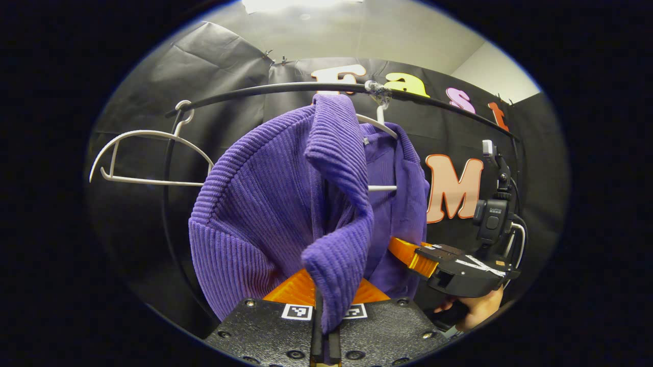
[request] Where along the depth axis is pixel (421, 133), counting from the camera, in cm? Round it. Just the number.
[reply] 53
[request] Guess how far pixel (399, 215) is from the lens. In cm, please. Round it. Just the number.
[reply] 21
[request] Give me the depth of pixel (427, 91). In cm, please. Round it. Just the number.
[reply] 54
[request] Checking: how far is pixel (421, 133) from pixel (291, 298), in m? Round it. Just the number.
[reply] 0.67
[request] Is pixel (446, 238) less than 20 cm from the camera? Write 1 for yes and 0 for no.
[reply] 0
